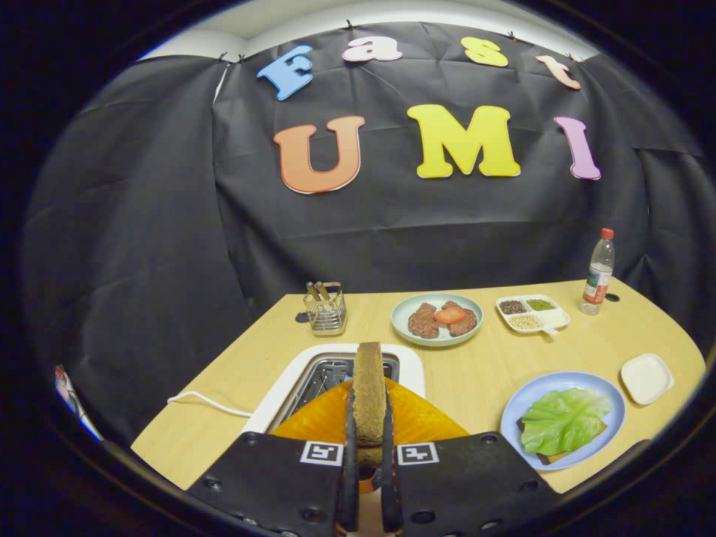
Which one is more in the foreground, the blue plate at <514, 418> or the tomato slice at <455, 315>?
blue plate
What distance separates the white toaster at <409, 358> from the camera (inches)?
7.4
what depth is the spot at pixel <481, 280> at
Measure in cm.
75.0
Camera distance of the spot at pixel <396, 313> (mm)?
534
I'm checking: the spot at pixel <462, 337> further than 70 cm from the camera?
no
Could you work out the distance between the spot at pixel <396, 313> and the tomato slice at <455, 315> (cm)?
13.4
